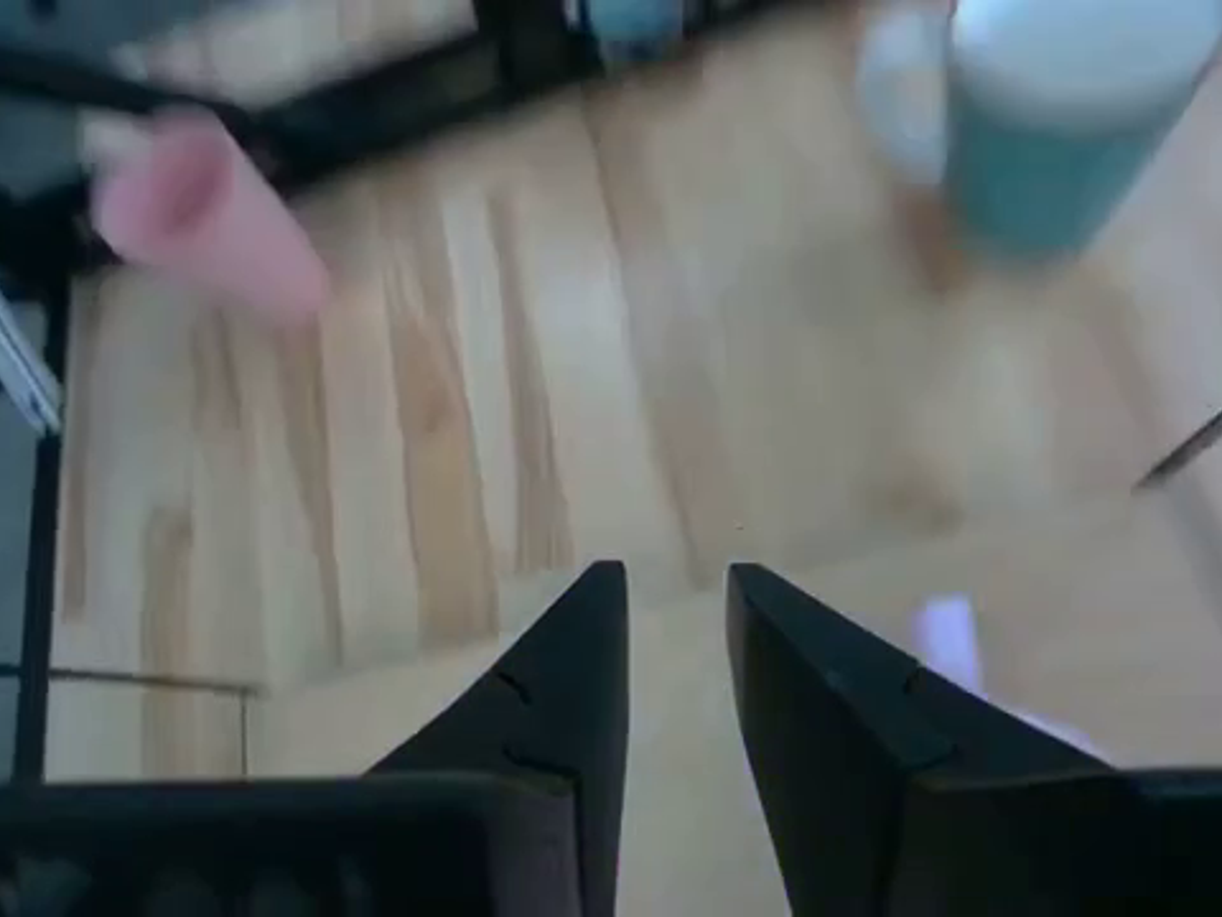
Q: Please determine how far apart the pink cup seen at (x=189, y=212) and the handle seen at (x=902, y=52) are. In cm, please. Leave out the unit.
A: 39.8
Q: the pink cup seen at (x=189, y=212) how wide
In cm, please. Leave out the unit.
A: 6.8
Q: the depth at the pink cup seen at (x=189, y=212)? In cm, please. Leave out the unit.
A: 44.1
